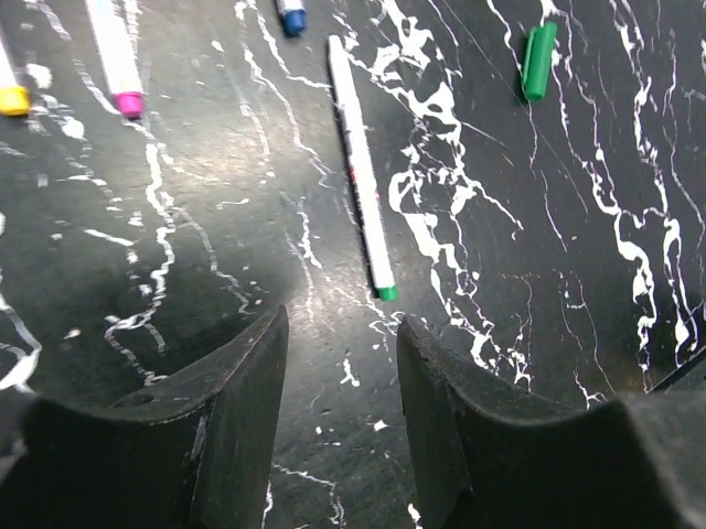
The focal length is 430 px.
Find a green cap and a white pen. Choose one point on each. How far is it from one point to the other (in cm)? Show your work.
Green cap: pixel (388, 294), depth: about 21.7 cm
White pen: pixel (361, 170), depth: about 20.7 cm
Gap in the image plane: about 6.2 cm
Depth gap = 21.7 - 20.7 = 1.0 cm
Total distance = sqrt(gap in the image plane^2 + depth gap^2) = sqrt(6.2^2 + 1.0^2) = 6.3 cm
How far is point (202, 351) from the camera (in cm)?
19.3
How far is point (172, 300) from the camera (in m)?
0.19
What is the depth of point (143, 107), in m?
0.18
